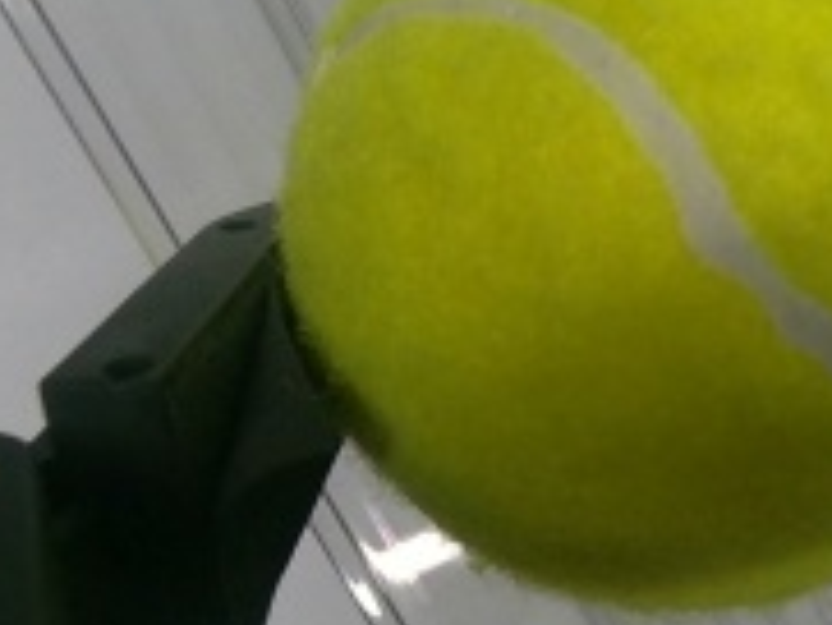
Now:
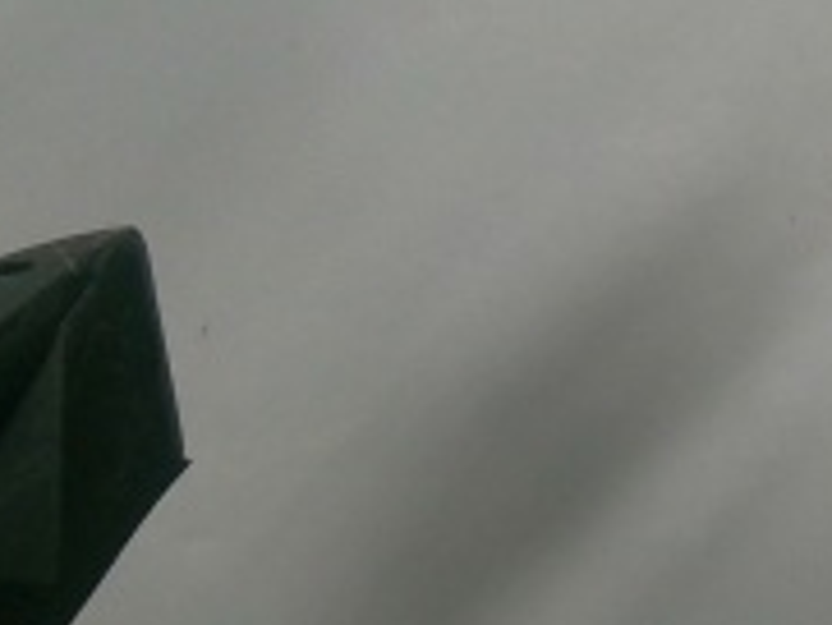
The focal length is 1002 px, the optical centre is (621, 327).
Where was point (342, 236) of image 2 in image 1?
out of view
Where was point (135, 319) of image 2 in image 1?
on the gripper
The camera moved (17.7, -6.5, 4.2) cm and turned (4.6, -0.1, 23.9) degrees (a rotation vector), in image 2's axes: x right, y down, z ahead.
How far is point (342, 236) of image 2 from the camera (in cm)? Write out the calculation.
In image 1: out of view, so can't triangulate
Estimated depth ~ 14.7 cm
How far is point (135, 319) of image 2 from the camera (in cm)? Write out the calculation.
In image 1: it moves with the camera, so can't triangulate
Estimated depth ~ 8.3 cm
